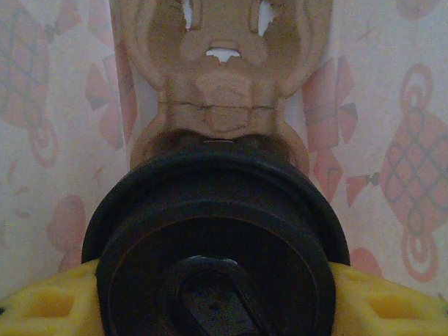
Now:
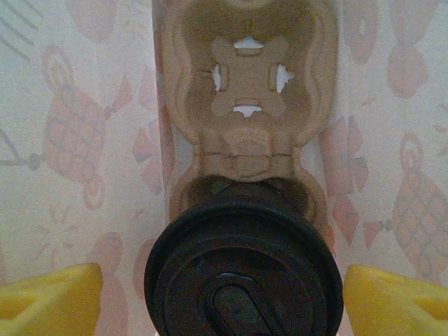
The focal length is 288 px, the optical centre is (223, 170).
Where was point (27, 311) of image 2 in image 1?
on the gripper
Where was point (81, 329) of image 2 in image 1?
on the gripper
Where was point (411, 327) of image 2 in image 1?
on the gripper
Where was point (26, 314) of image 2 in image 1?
on the gripper
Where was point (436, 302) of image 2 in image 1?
on the gripper
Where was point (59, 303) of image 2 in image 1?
on the gripper
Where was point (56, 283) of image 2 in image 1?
on the gripper
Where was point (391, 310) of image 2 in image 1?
on the gripper
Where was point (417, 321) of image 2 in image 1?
on the gripper
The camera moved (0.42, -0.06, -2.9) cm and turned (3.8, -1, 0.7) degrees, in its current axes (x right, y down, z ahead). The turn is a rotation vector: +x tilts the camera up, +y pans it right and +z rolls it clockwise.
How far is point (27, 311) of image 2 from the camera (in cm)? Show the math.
In image 1: it moves with the camera, so can't triangulate
Depth: about 6.3 cm
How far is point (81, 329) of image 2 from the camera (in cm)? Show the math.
In image 1: it moves with the camera, so can't triangulate
Depth: about 8.0 cm
